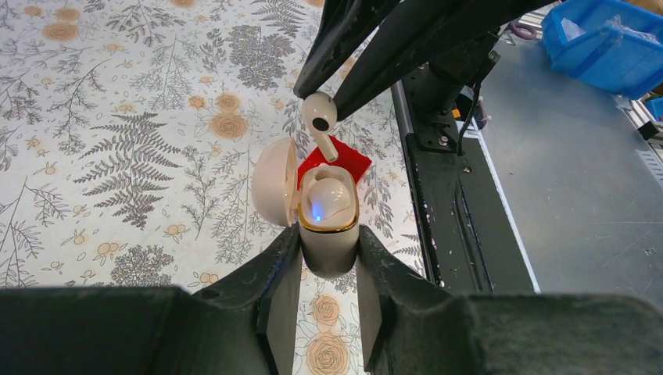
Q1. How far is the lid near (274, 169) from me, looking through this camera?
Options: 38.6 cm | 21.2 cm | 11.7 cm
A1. 11.7 cm

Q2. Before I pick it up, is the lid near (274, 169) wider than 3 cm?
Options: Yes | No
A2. No

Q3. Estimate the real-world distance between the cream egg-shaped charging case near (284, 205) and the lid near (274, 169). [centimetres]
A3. 1.3 cm

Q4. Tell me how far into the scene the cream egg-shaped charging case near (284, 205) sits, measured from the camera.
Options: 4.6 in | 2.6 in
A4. 4.6 in

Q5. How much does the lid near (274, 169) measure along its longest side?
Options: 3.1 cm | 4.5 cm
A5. 3.1 cm

